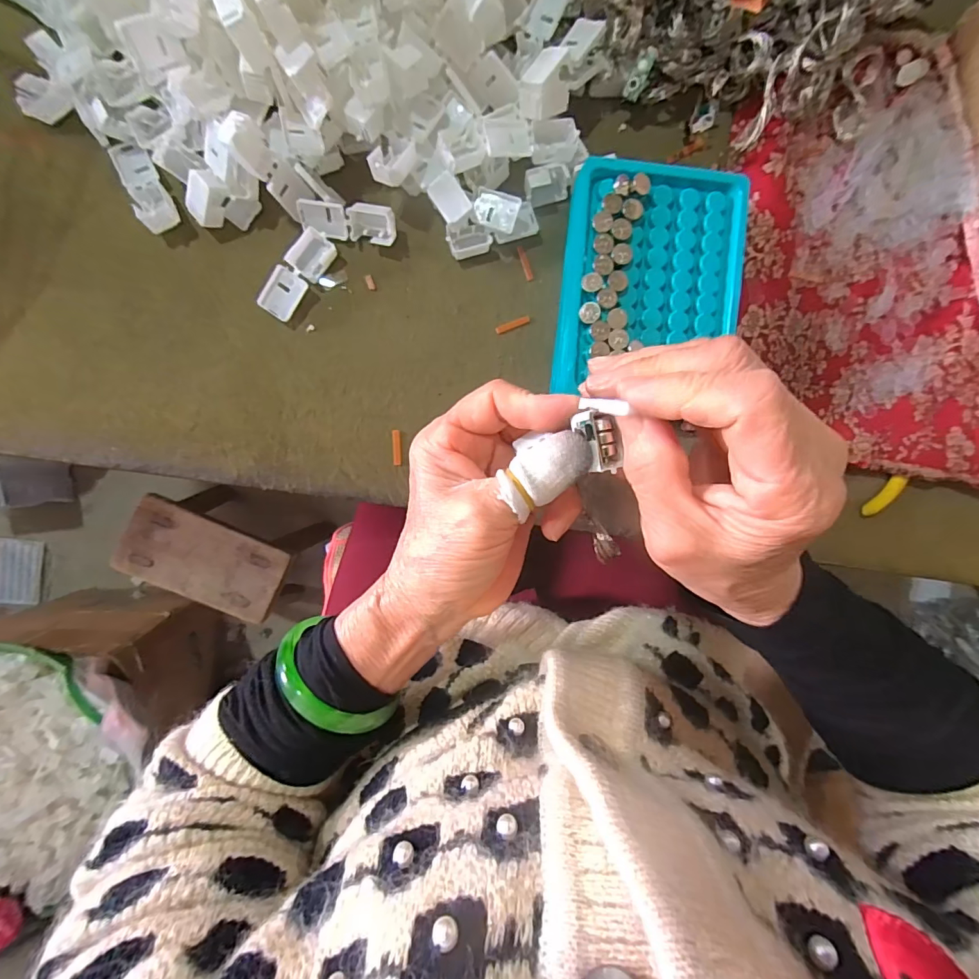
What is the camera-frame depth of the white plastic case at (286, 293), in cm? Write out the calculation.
Opposite edges: (296, 272), (270, 315)
True size parallel to the image plane ≈ 3.0 cm
Size in the image = sqrt((296 - 270)^2 + (315 - 272)^2) = 50 px
Focal length ≈ 460 px
Distance = focal length * true size / size in the image = 460 * 3.0 / 50 = 27.6 cm
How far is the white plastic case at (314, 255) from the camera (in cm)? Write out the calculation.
Opposite edges: (326, 238), (298, 274)
True size parallel to the image plane ≈ 2.7 cm
Size in the image = sqrt((326 - 298)^2 + (274 - 238)^2) = 46 px
Distance = focal length * true size / size in the image = 460 * 2.7 / 46 = 27.0 cm
